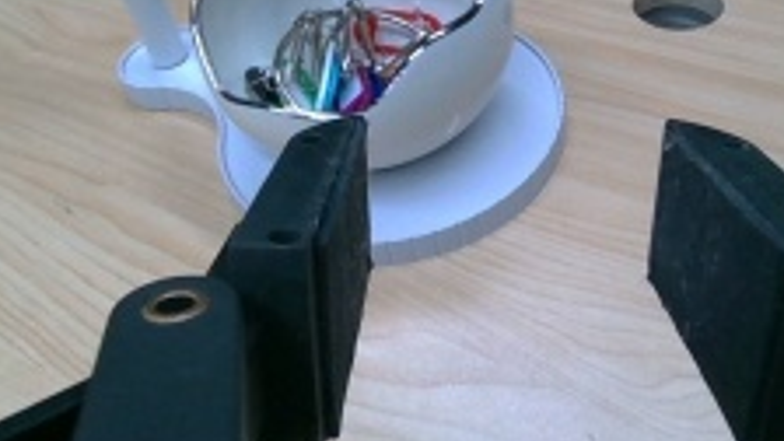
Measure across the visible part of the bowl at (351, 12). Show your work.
Physical span ~ 13.5 cm
Edges: (190, 21), (509, 21)
Span in pixels = 509 - 190 = 319 px
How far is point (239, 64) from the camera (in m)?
0.352
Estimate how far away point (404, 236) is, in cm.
31.3
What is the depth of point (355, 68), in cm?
36.3
